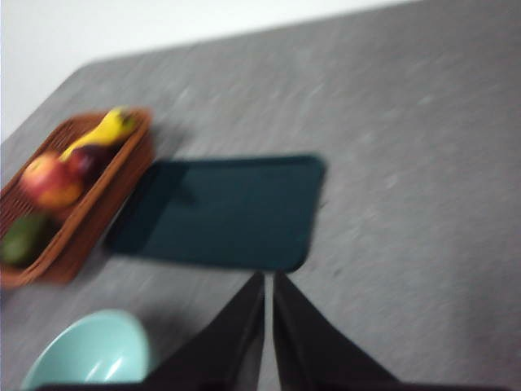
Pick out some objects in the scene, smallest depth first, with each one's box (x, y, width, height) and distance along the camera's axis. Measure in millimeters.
light green bowl: [22, 310, 131, 79]; 344 mm
dark green tray: [106, 156, 219, 115]; 421 mm
brown basket: [0, 108, 154, 180]; 450 mm
green avocado: [0, 213, 57, 55]; 460 mm
red apple: [20, 152, 63, 57]; 491 mm
red apple: [66, 144, 48, 40]; 501 mm
yellow banana: [59, 107, 77, 54]; 503 mm

